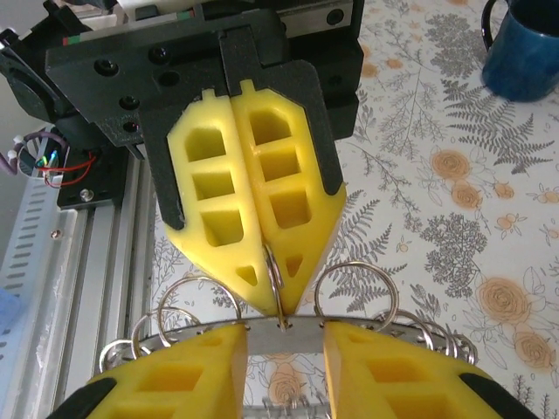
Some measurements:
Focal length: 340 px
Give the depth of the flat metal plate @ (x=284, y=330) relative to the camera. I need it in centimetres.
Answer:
9.9 cm from the camera.
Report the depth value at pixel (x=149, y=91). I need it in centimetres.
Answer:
It's 11.1 cm away.
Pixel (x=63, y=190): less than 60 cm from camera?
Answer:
Yes
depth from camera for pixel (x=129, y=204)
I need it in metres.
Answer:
0.367 m or so.
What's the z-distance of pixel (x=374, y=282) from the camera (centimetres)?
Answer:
It's about 30.7 cm away.
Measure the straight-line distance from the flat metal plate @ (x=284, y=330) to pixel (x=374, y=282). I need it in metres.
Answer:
My estimate is 0.225 m.
